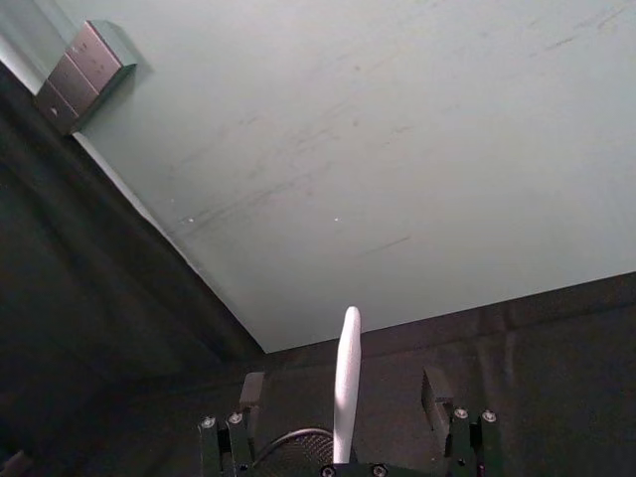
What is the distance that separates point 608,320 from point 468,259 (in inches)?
16.17

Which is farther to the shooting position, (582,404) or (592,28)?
(592,28)

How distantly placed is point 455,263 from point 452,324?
353 mm

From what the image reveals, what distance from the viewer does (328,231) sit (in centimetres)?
77.1

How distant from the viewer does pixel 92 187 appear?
0.85 m

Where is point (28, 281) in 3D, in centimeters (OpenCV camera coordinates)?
(-58.9, 8.7, 79.1)

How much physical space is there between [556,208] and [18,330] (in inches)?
39.88

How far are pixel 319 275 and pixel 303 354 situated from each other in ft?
1.18

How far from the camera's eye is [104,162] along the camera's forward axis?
2.856ft

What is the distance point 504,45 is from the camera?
0.51 metres

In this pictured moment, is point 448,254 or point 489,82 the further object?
point 448,254

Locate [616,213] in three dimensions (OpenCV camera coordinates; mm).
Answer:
(447, -39, 579)

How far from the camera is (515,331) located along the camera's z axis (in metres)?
0.34

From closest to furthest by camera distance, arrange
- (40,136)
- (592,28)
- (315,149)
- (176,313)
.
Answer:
(592,28)
(315,149)
(40,136)
(176,313)

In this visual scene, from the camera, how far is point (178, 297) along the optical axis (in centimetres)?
93.1

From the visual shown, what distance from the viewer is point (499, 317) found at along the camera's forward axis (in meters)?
0.36

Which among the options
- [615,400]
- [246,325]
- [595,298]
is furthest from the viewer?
[246,325]

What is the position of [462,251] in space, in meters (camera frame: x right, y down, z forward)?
(0.260, 0.023, 0.699)

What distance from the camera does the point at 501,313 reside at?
36.3cm

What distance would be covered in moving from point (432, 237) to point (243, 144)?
0.39 meters

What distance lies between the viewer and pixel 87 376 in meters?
0.85

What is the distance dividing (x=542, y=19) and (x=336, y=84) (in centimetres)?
28.4
